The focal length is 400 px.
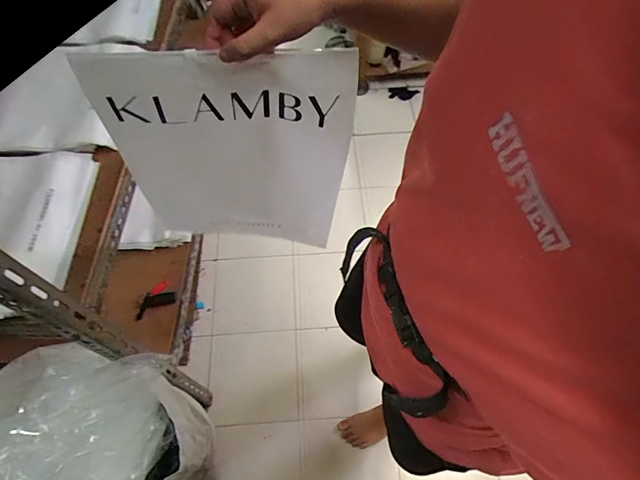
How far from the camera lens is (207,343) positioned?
1.411m

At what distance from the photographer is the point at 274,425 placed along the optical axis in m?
1.322

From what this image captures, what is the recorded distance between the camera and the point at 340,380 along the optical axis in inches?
54.51

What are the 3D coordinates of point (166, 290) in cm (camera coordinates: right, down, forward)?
(-42.4, 14.1, 112.2)

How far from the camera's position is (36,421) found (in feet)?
2.496

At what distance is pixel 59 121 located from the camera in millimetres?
863

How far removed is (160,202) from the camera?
0.631 meters

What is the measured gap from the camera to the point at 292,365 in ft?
4.618

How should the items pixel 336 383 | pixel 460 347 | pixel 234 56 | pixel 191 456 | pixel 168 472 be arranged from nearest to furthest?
pixel 460 347
pixel 234 56
pixel 191 456
pixel 168 472
pixel 336 383

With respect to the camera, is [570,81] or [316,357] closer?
[570,81]

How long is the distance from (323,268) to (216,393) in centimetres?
59.2

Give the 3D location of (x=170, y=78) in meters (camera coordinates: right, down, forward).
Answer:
(-0.162, -0.175, 0.438)

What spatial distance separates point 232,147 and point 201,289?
43.41 inches

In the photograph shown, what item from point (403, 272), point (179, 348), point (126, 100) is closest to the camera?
point (403, 272)

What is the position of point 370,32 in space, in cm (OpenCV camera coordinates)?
(6.1, -24.9, 48.7)

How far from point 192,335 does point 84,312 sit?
2.877ft

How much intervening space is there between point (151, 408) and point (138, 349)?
0.160 m

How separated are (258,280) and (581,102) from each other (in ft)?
4.858

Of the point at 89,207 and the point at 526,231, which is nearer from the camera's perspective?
the point at 526,231

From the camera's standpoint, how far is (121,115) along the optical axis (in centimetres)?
49.0

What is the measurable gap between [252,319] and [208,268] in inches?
10.51

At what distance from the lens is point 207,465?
30.50 inches
